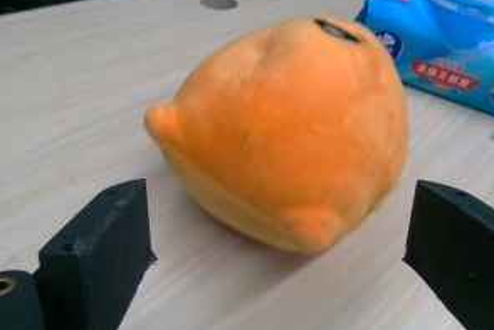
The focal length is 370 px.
- The toy near column 286, row 127: how wide (cm)?
= 12.6
